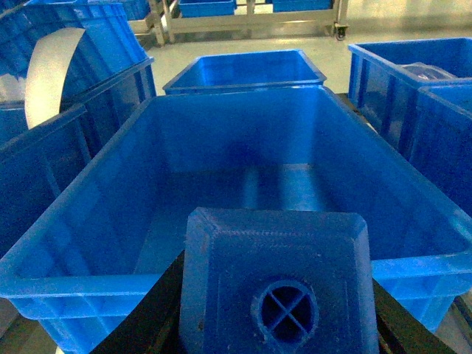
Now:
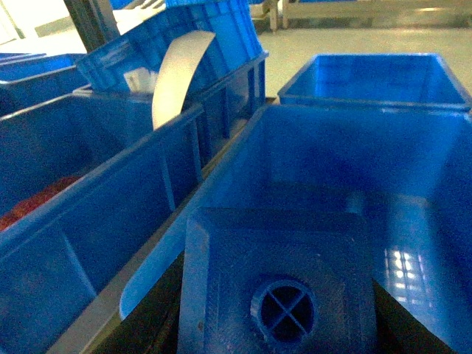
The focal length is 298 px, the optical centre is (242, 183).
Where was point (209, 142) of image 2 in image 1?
[100, 145]
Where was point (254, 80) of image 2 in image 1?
[143, 84]
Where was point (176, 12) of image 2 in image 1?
[38, 11]
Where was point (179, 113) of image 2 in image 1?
[58, 112]
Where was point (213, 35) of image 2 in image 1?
[83, 30]
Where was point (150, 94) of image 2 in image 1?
[22, 100]
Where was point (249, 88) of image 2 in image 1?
[139, 93]
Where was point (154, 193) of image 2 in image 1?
[41, 198]
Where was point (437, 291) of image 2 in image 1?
hidden
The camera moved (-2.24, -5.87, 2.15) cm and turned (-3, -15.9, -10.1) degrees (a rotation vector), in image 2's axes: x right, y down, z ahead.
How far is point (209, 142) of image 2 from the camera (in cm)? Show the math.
Match in image 1: (100, 145)
Lens distortion: small
With the camera's turn undone = (100, 145) rotated by (3, 15.9, 10.1) degrees = (200, 117)
Parallax in y = 117 - 142 = -25 px
Pixels from centre = 117 - 183 = -66 px
Depth = (focal length * move down - pixels from centre * move ahead) / parallax = (298 * (-5.87) - (-66) * 2.15) / (-25) = (-1749.26 - (-141.9)) / (-25) = -1607.36 / (-25) = 64.3 cm
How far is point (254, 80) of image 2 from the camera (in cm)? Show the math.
Match in image 1: (143, 84)
Lens distortion: small
With the camera's turn undone = (143, 84) rotated by (3, 15.9, 10.1) degrees = (247, 63)
Parallax in y = 63 - 80 = -17 px
Pixels from centre = 63 - 183 = -120 px
Depth = (focal length * move down - pixels from centre * move ahead) / parallax = (298 * (-5.87) - (-120) * 2.15) / (-17) = (-1749.26 - (-258)) / (-17) = -1491.26 / (-17) = 87.7 cm
